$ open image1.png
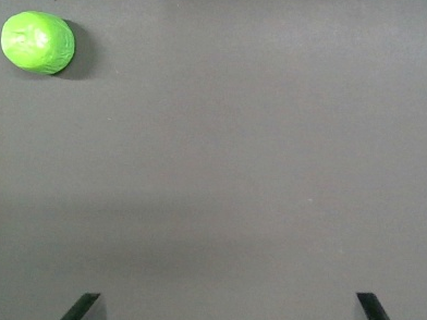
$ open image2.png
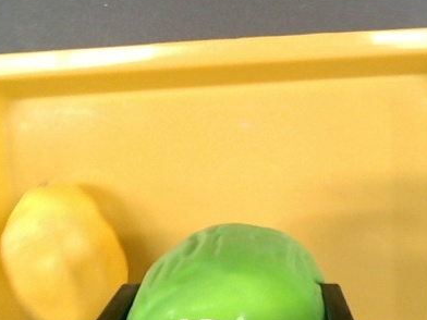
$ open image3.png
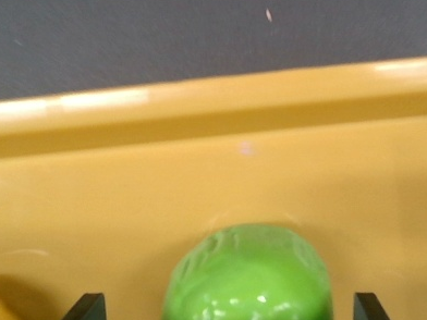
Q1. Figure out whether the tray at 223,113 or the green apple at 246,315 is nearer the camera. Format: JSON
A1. {"result": "green apple"}

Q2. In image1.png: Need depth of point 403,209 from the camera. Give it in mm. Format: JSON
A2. {"result_mm": 556}

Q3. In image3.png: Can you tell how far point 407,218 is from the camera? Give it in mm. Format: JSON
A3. {"result_mm": 194}

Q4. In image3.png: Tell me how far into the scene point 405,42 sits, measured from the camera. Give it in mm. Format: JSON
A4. {"result_mm": 191}

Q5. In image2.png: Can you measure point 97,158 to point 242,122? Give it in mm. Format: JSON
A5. {"result_mm": 94}

